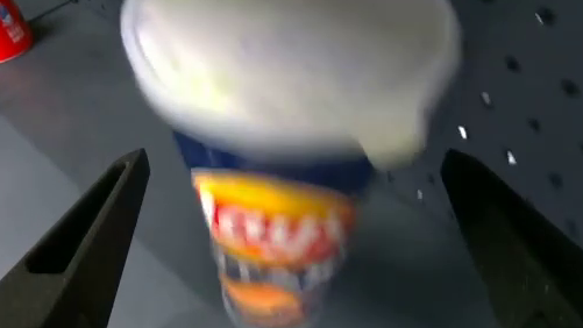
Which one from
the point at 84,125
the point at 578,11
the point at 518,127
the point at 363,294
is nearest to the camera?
the point at 578,11

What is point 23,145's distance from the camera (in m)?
0.30

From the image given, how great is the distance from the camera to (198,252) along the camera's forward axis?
0.851ft

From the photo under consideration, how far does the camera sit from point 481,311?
9.99 inches

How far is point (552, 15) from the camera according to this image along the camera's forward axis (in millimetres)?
170

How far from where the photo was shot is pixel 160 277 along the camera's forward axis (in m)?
0.25

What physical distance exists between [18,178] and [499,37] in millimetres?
334

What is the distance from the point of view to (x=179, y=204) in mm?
281

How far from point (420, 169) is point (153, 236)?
194mm

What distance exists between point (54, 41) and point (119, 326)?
1.019 ft

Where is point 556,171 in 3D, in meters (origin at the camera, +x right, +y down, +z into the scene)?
(0.142, 0.004, 0.215)

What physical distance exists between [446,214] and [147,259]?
0.21 m

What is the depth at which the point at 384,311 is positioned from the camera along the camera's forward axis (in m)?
0.25

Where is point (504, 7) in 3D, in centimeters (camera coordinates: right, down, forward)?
(9.4, -7.0, 17.8)

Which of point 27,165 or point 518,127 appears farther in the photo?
point 27,165

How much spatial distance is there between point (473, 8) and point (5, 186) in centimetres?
33.2

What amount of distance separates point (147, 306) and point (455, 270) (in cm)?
21.0

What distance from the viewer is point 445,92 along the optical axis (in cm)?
22.3

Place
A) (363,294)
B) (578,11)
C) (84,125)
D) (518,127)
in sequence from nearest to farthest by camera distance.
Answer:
(578,11) < (518,127) < (363,294) < (84,125)

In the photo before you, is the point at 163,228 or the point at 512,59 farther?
the point at 163,228

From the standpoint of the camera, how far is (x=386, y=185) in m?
0.30

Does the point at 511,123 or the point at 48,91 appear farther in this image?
the point at 48,91

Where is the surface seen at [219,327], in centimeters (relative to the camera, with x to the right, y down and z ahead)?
(-4.6, 10.3, 23.2)
